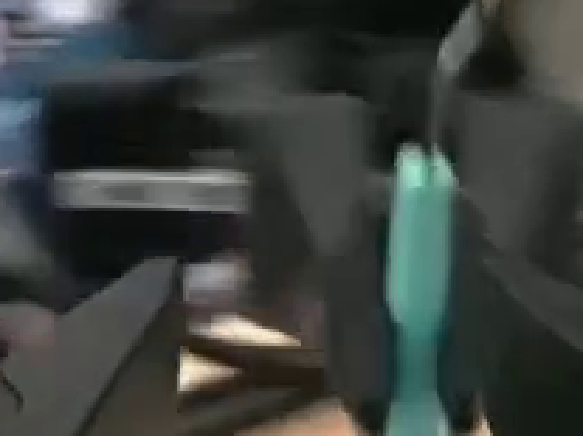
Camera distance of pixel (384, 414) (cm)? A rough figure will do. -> roughly 15 cm
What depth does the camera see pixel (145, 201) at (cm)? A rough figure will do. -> roughly 24 cm
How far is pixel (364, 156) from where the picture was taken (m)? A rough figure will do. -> roughly 0.20 m
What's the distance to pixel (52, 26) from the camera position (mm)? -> roughly 2505 mm
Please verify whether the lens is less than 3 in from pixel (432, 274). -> no
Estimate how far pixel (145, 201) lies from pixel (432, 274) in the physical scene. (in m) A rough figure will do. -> roughly 0.10 m
